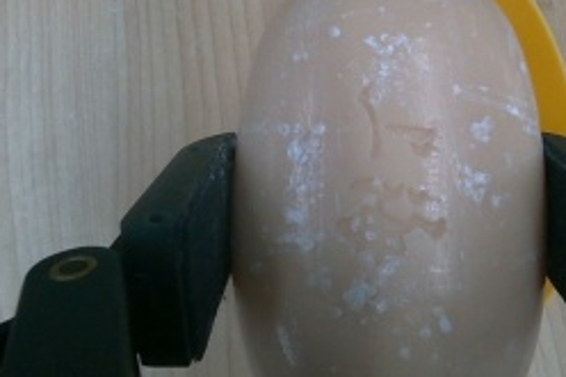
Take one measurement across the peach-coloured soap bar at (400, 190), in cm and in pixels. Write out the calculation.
Real size ≈ 4.8 cm
Edge pixels: (236, 190), (542, 190)
Size in the image = 542 - 236 = 306 px
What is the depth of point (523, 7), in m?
0.199
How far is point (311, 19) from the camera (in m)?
0.079
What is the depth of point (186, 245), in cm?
6.6
